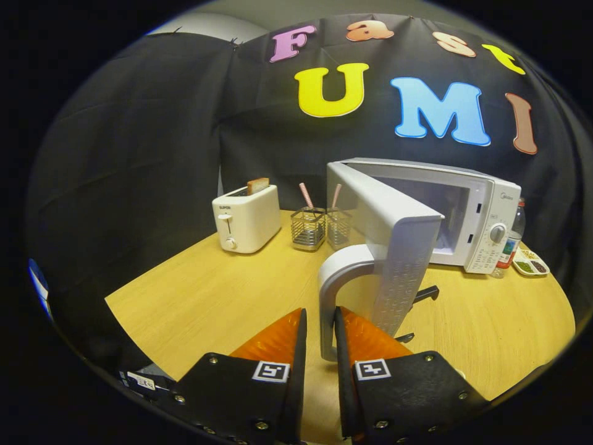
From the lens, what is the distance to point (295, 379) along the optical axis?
6.0 cm

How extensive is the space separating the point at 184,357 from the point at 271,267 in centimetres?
31.4

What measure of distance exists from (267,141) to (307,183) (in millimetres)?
290

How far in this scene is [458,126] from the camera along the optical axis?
0.444 m

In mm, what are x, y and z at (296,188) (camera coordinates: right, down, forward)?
(-3, -166, 861)

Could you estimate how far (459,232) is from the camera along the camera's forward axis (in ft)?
1.088

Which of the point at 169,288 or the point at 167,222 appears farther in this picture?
the point at 167,222

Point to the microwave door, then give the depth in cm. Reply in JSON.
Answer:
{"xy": [395, 247], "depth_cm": 9.8}

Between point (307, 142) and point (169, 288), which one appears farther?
point (307, 142)

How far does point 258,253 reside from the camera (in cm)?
55.1

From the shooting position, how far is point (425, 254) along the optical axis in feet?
0.324

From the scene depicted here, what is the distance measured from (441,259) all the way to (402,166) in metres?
0.256

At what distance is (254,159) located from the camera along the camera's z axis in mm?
892

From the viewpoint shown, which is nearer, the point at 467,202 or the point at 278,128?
the point at 467,202

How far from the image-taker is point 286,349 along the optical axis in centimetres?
8.5

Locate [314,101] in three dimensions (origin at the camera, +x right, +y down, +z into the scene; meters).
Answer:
(0.053, -0.568, 0.687)

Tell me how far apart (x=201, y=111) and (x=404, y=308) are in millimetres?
1077

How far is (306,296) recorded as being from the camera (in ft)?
1.178
